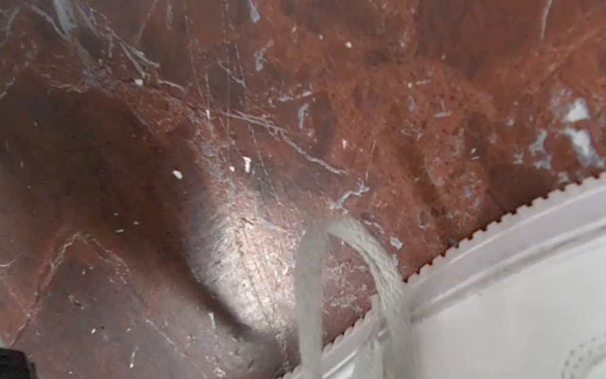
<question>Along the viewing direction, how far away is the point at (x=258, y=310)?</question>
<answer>~16.5 centimetres</answer>
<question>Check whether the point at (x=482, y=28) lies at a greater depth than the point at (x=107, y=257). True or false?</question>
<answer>False</answer>
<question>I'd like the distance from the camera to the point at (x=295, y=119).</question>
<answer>~15.0 centimetres</answer>
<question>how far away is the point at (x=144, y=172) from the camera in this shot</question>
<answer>~17.0 centimetres</answer>
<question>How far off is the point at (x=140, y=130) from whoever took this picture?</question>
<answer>~16.8 centimetres</answer>
